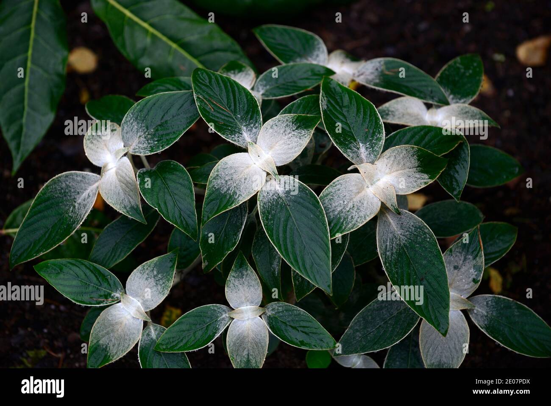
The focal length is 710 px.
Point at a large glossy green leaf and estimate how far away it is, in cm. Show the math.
Pixel: (415, 264)
Edge pixels: (387, 209), (446, 331)
Apparent size = √((446 − 387)² + (331 − 209)²) = 136 px
True size ≈ 11.5 cm
Distance = focal length × true size / apparent size = 710 × 11.5 / 136 = 60.0 cm
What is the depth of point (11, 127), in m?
0.82
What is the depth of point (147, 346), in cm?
64.1
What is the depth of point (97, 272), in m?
0.65
